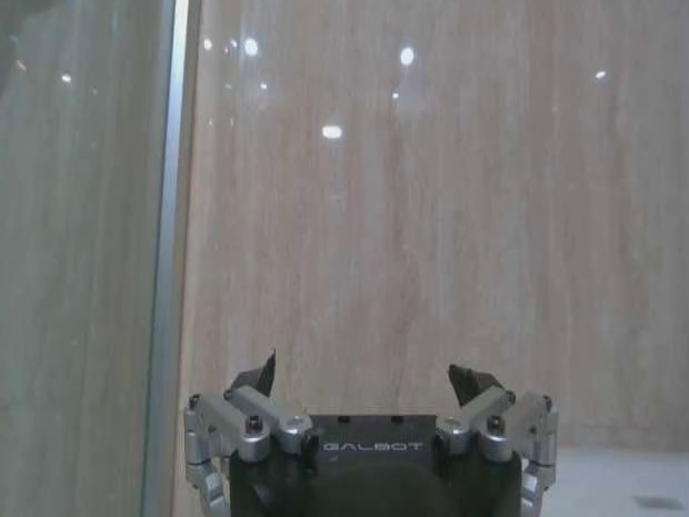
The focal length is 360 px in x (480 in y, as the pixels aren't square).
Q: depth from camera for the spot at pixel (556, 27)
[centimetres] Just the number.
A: 55.4
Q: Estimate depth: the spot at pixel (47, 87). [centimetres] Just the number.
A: 56.0
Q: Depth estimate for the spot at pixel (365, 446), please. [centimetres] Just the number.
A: 11.2
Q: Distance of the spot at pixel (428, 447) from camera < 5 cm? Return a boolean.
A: false
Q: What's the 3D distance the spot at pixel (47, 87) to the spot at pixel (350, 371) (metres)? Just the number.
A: 0.568
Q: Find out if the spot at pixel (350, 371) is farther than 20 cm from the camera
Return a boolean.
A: true
